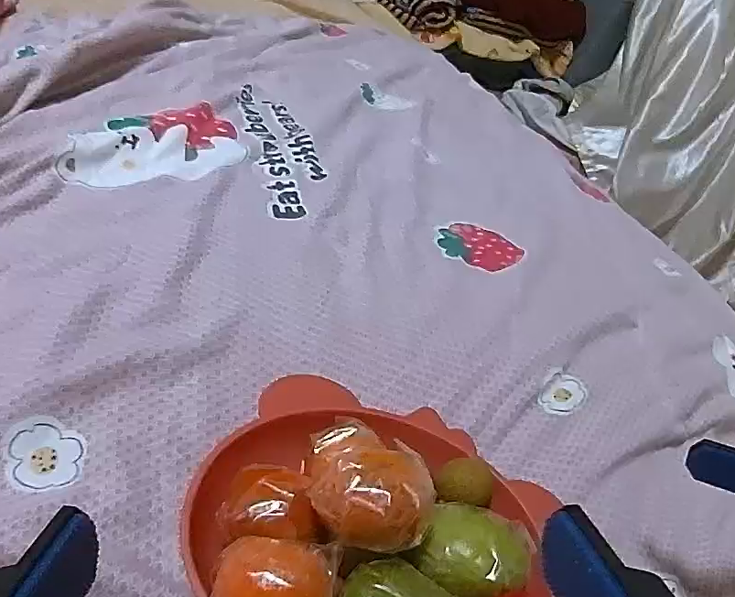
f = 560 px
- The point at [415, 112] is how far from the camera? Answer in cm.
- 62.2cm
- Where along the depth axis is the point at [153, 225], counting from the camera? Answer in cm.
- 32.4cm
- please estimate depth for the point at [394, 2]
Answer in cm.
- 142.7cm
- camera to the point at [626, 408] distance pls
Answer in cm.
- 31.2cm
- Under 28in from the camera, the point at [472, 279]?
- Yes
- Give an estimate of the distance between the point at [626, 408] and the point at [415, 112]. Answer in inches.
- 16.8in
